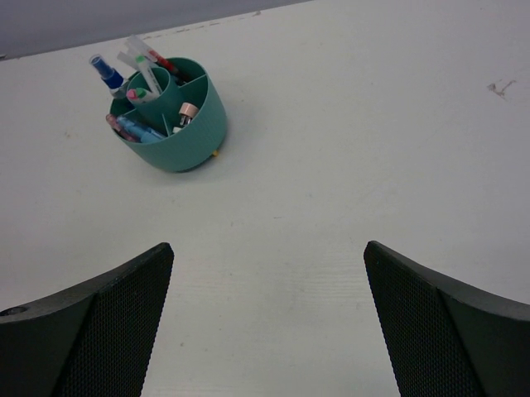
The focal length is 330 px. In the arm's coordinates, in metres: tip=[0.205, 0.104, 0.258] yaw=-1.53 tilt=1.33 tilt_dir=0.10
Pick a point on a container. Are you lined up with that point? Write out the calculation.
Container: at (186, 141)
Spot straight below the gripper: (322, 311)
Gap right in the picture: about -0.152 m
Gap up in the picture: about 0.205 m
Picture right, in the arm's axes = (cos(yaw), sin(yaw)) = (cos(-1.53), sin(-1.53)) = (0.041, -0.999)
Picture up, in the arm's axes = (-sin(yaw), cos(yaw)) = (0.999, 0.041)
Move = gap right * picture right + gap up * picture up = -0.152 * (0.041, -0.999) + 0.205 * (0.999, 0.041) = (0.199, 0.160) m
New position = tip + move = (0.205, 0.104) + (0.199, 0.160) = (0.404, 0.264) m
Length of the move = sqrt(0.199^2 + 0.160^2) = 0.255 m
Lined up (within 0.02 m)? 0.255 >= 0.02, so no
